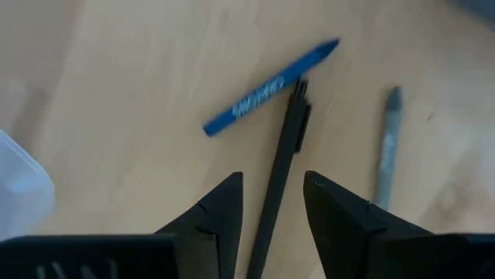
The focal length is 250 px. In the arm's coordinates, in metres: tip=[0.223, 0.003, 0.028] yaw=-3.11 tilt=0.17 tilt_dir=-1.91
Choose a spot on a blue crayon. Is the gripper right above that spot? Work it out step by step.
Blue crayon: pixel (270, 88)
Going straight down, the gripper lands at: (262, 161)
Error right in the image ≈ 0.003 m
Error up in the image ≈ 0.042 m
Image right, in the arm's axes = (cos(yaw), sin(yaw)) = (cos(-3.11), sin(-3.11)) = (-1.000, -0.032)
Image up, in the arm's axes = (-sin(yaw), cos(yaw)) = (0.032, -1.000)
Move = error right * image right + error up * image up = 0.003 * (-1.000, -0.032) + 0.042 * (0.032, -1.000) = (-0.002, -0.042) m
New position = tip + move = (0.223, 0.003) + (-0.002, -0.042) = (0.221, -0.039) m
Length of the move = sqrt((-0.002)^2 + (-0.042)^2) = 0.042 m
Lined up (within 0.02 m)? 0.042 >= 0.02, so no
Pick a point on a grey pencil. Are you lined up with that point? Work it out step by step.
Grey pencil: pixel (390, 147)
Going straight down, the gripper lands at: (262, 161)
Error right in the image ≈ 0.077 m
Error up in the image ≈ 0.007 m
Image right, in the arm's axes = (cos(yaw), sin(yaw)) = (cos(-3.11), sin(-3.11)) = (-1.000, -0.032)
Image up, in the arm's axes = (-sin(yaw), cos(yaw)) = (0.032, -1.000)
Move = error right * image right + error up * image up = 0.077 * (-1.000, -0.032) + 0.007 * (0.032, -1.000) = (-0.077, -0.009) m
New position = tip + move = (0.223, 0.003) + (-0.077, -0.009) = (0.146, -0.006) m
Length of the move = sqrt((-0.077)^2 + (-0.009)^2) = 0.078 m
Lined up (within 0.02 m)? 0.078 >= 0.02, so no
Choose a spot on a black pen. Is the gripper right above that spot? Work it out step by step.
Black pen: pixel (285, 155)
Going straight down, the gripper lands at: (262, 161)
Error right in the image ≈ 0.013 m
Error up in the image ≈ 0.004 m
Image right, in the arm's axes = (cos(yaw), sin(yaw)) = (cos(-3.11), sin(-3.11)) = (-1.000, -0.032)
Image up, in the arm's axes = (-sin(yaw), cos(yaw)) = (0.032, -1.000)
Move = error right * image right + error up * image up = 0.013 * (-1.000, -0.032) + 0.004 * (0.032, -1.000) = (-0.013, -0.004) m
New position = tip + move = (0.223, 0.003) + (-0.013, -0.004) = (0.210, -0.001) m
Length of the move = sqrt((-0.013)^2 + (-0.004)^2) = 0.014 m
Lined up (within 0.02 m)? 0.014 < 0.02, so yes
